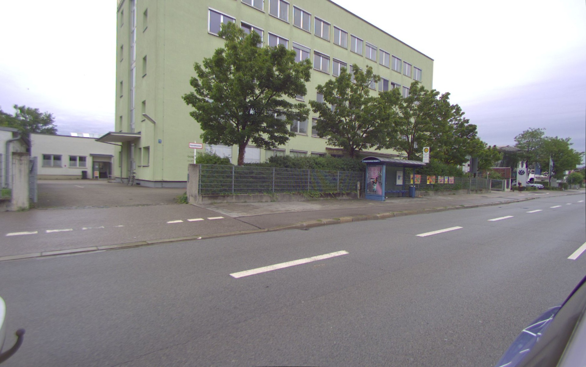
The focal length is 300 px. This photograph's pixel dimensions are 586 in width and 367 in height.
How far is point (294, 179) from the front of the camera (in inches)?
646

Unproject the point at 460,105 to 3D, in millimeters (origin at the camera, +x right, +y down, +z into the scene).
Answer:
(17192, -7227, 30393)

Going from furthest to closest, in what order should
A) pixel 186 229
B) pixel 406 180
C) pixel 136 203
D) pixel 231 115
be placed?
pixel 406 180, pixel 231 115, pixel 136 203, pixel 186 229

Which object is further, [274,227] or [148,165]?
[148,165]

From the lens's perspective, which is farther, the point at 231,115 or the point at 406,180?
the point at 406,180

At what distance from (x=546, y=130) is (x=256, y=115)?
202ft

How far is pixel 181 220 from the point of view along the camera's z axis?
951cm

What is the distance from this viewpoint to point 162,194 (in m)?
15.5

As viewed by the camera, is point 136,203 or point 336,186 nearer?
point 136,203

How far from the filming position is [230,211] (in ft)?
37.5

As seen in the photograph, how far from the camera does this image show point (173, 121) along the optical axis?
21.7 meters

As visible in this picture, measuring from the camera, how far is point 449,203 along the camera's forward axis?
18.8 metres

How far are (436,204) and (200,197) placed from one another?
13.3m

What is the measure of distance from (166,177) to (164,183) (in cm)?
44

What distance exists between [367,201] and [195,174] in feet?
31.7

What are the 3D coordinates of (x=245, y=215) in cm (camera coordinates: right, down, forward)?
(-156, 122, 1086)

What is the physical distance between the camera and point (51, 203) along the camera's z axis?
10.7m

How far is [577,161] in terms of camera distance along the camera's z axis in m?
62.9

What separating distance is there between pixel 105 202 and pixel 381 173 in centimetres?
1478

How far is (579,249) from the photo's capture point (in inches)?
266

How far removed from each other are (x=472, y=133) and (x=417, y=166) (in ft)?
40.4

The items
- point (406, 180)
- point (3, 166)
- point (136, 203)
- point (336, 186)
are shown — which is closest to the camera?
point (3, 166)

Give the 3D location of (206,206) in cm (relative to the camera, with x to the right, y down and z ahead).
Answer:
(-328, 103, 1204)
